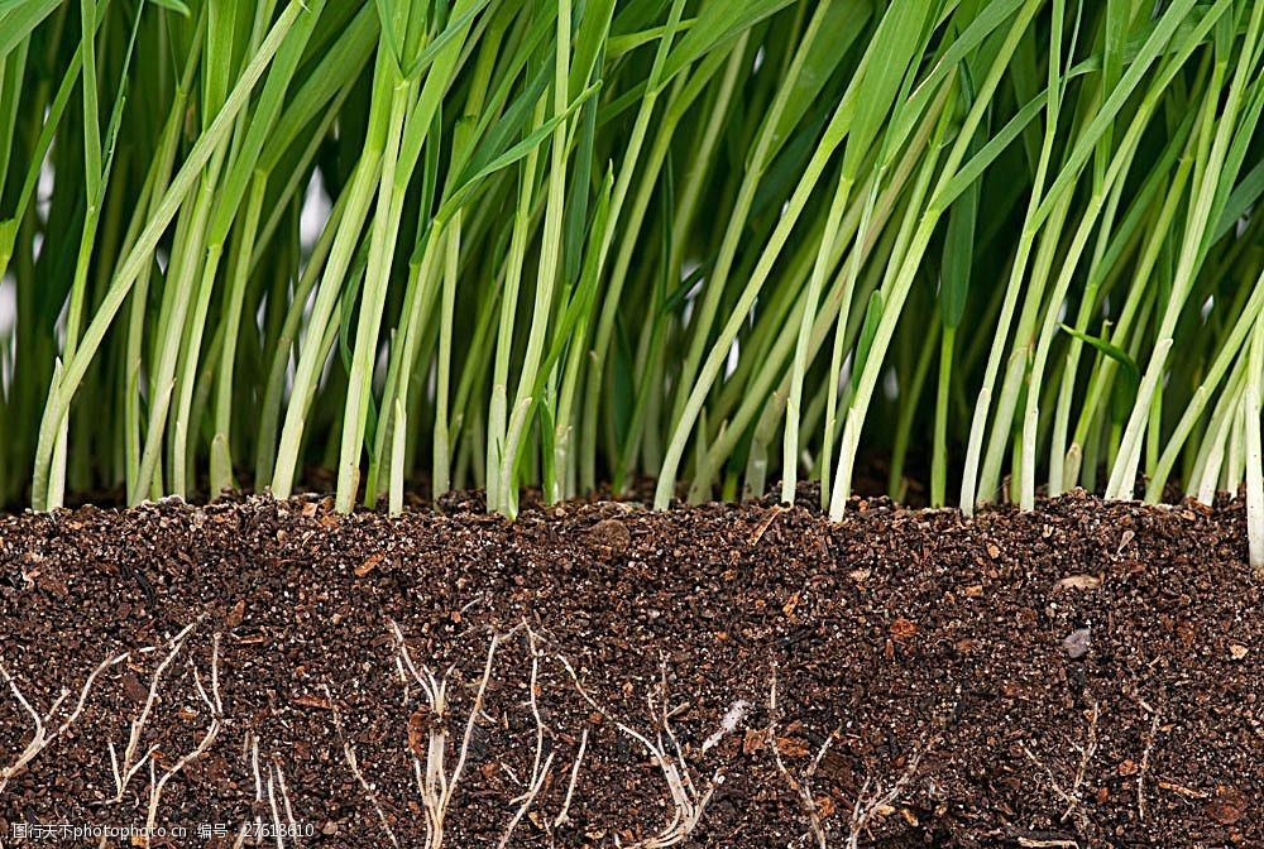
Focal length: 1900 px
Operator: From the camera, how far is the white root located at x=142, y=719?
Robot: 0.233 m
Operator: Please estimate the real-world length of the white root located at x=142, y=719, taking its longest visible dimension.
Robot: 0.025 m
